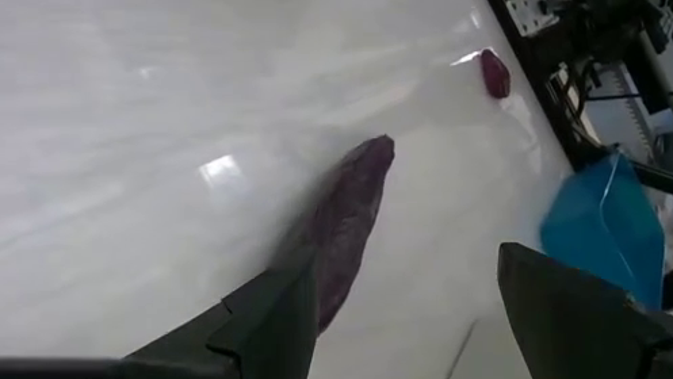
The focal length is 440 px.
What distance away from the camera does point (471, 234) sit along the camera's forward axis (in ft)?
1.176

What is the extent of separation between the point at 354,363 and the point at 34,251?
0.527ft

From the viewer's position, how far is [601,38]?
50.5cm

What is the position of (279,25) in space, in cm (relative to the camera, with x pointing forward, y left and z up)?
(29.0, 3.7, 10.8)

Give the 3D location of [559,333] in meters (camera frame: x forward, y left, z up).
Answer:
(0.075, -0.040, -0.026)

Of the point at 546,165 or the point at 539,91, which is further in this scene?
the point at 539,91

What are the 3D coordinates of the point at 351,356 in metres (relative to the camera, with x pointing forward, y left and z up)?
(0.244, -0.009, -0.093)

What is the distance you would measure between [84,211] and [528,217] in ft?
1.287

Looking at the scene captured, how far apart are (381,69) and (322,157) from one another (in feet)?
0.369

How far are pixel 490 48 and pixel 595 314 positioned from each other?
502 mm

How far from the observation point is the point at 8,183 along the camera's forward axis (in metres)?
0.171

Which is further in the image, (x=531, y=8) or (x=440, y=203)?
(x=531, y=8)

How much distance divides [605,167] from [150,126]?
482 mm

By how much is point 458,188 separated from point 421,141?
0.176 ft

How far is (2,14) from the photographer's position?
18.8 cm

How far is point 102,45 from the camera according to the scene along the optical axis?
0.210 metres

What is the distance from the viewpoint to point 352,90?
0.318 metres

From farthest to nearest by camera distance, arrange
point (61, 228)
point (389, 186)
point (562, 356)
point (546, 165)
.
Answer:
point (546, 165) > point (389, 186) > point (61, 228) > point (562, 356)

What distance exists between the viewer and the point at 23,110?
0.182 metres

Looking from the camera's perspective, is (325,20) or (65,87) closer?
(65,87)

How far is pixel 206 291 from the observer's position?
0.205 m

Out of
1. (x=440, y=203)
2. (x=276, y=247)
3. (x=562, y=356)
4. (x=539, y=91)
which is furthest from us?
(x=539, y=91)

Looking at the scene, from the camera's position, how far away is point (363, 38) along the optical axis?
0.345 metres
